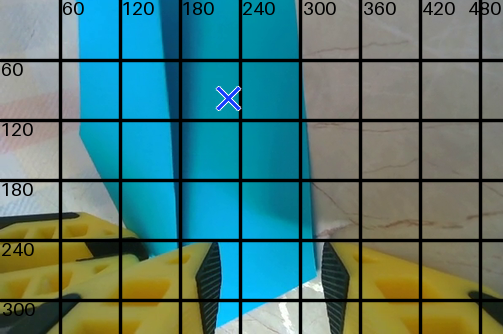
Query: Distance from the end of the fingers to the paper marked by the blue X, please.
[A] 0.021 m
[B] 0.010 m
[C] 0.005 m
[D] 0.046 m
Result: [D] 0.046 m
